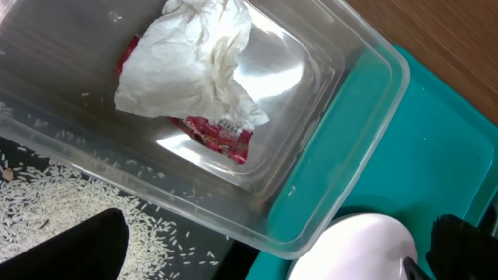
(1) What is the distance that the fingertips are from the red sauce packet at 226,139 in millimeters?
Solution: ~188 millimeters
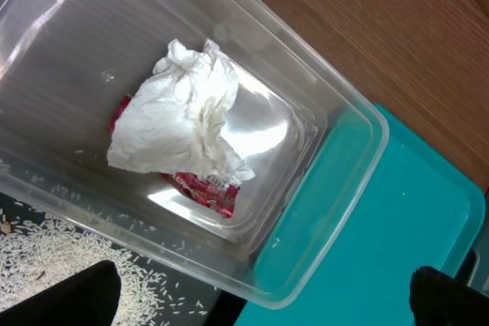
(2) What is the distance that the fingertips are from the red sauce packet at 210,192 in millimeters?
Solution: ~187 millimeters
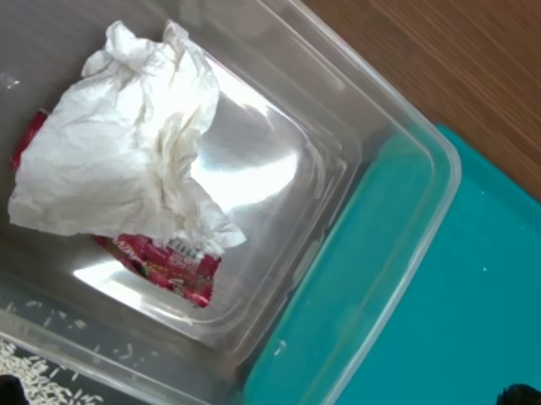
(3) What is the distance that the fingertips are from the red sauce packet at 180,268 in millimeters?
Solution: ~188 millimeters
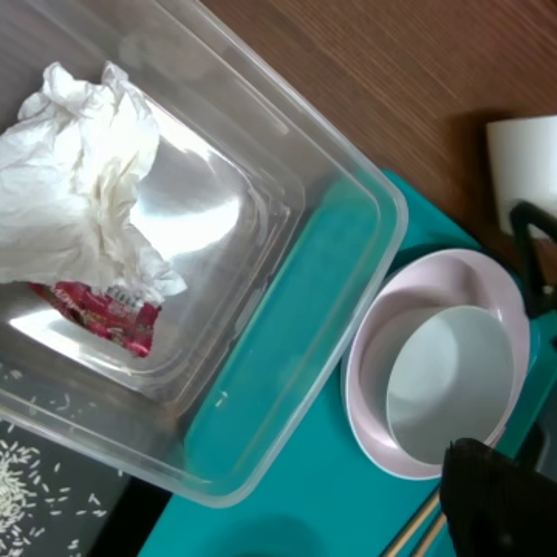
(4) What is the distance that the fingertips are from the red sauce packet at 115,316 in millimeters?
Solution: ~192 millimeters
